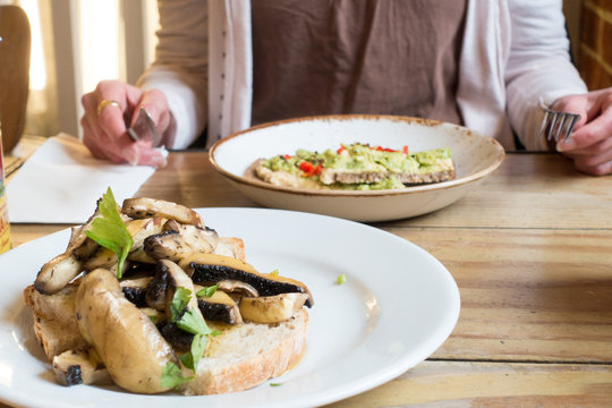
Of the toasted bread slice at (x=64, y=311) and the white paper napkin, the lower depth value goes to the toasted bread slice.
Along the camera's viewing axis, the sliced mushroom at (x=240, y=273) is 60.4 cm out.
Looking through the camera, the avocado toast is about 80.8 cm away.
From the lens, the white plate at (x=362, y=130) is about 94.8 cm away.
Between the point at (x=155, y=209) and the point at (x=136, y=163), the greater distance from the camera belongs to the point at (x=136, y=163).
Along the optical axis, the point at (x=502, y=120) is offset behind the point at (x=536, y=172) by 22.5 cm.
